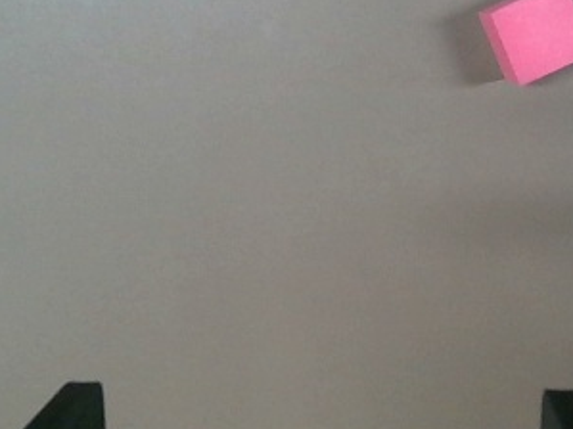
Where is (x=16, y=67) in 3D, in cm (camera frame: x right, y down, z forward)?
(-22.1, -12.2, 63.1)

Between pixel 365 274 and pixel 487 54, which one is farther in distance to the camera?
pixel 365 274

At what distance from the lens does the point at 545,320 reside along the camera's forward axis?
639mm

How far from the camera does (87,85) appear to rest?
0.628 m

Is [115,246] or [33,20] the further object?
[115,246]

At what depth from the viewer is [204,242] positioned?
0.654 m

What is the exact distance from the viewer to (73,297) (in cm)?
68.1

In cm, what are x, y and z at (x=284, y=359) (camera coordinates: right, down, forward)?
(0.0, 12.7, 67.6)

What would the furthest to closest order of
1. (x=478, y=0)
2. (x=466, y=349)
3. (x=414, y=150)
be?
(x=466, y=349) > (x=414, y=150) > (x=478, y=0)

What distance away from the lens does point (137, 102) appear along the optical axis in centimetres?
62.7

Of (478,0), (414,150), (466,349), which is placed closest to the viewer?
(478,0)

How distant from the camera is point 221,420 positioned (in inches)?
27.49

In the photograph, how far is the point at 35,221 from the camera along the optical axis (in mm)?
666

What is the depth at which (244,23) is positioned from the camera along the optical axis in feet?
1.966

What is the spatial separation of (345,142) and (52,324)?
0.307m

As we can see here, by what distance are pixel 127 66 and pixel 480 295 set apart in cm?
35.6

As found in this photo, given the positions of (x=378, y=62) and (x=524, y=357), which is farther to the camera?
(x=524, y=357)

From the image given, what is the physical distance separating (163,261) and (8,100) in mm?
186

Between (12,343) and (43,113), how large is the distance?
21.1 centimetres

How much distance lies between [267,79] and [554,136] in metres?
0.243

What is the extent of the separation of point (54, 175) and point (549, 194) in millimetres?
419

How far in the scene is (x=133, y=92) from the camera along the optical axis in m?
0.625

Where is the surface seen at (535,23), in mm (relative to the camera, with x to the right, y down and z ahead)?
(182, -139, 517)
